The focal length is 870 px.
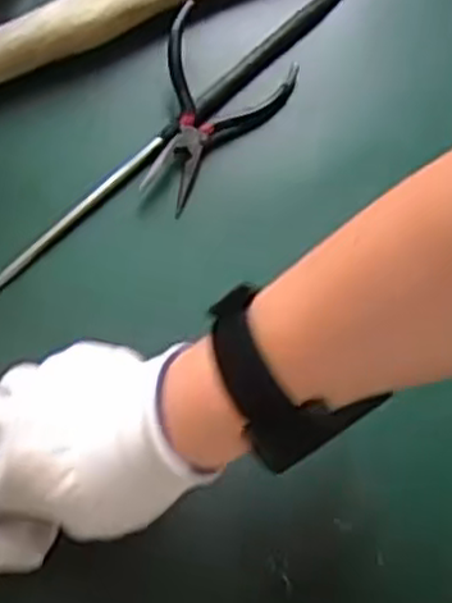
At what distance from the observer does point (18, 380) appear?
44.4 cm

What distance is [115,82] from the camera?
0.549m

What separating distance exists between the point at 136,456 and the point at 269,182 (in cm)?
21.6

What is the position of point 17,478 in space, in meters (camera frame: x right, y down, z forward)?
(-0.093, 0.078, 0.398)

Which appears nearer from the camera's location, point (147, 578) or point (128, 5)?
point (147, 578)

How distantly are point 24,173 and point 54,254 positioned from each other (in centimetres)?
5.9

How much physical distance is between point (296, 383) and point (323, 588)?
0.513 feet

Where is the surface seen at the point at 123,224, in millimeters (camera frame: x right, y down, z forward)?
(-59, -44, 501)

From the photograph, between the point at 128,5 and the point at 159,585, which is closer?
the point at 159,585

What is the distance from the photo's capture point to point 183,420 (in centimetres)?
36.7

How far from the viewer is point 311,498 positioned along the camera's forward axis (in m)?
0.459

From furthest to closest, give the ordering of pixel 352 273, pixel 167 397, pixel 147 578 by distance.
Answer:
1. pixel 147 578
2. pixel 167 397
3. pixel 352 273

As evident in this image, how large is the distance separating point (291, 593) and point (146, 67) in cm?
32.2

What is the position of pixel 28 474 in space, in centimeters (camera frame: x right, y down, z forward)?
(-8.7, 7.6, 39.4)

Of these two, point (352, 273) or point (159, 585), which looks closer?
point (352, 273)

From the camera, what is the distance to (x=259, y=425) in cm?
36.6

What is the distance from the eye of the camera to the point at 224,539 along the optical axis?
45.7 centimetres

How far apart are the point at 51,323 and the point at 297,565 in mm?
181

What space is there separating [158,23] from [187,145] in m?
0.097

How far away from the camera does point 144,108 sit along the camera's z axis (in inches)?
22.06

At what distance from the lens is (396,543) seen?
17.94 inches

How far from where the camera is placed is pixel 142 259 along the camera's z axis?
50.0 centimetres

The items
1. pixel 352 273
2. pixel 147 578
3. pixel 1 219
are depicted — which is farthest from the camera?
pixel 1 219
